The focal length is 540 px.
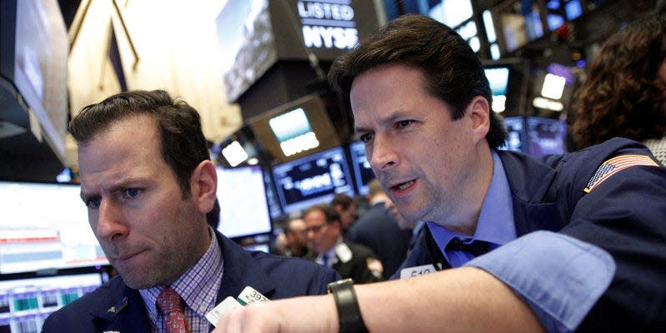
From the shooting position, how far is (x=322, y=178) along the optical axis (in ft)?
17.2

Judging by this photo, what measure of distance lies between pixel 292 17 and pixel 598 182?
987 mm

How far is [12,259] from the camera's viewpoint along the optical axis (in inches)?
61.1

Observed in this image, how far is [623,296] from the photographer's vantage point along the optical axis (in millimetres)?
618

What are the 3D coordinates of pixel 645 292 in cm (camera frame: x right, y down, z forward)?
(36, 14, 62)

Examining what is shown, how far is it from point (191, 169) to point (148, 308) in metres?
0.39

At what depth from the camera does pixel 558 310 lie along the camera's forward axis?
557 mm

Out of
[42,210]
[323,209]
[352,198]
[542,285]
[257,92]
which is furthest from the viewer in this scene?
[352,198]

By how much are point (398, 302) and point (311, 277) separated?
38.6 inches

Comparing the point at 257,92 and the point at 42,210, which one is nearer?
the point at 42,210

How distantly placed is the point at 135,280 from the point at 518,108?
4.26 meters

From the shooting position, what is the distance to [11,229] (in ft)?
5.22

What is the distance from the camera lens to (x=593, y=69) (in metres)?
1.83

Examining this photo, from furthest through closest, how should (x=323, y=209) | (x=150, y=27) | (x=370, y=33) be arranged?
(x=323, y=209) → (x=370, y=33) → (x=150, y=27)

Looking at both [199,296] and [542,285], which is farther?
[199,296]

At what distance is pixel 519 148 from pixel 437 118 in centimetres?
394

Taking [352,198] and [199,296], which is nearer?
[199,296]

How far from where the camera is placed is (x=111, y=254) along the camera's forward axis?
1.29m

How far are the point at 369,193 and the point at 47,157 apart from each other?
315 centimetres

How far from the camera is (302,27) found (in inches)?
68.4

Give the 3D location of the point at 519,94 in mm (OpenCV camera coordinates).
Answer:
(1612, -619, 4688)

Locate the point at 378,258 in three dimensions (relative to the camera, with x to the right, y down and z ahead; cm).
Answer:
(34, 70, 414)

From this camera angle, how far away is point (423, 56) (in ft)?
4.37
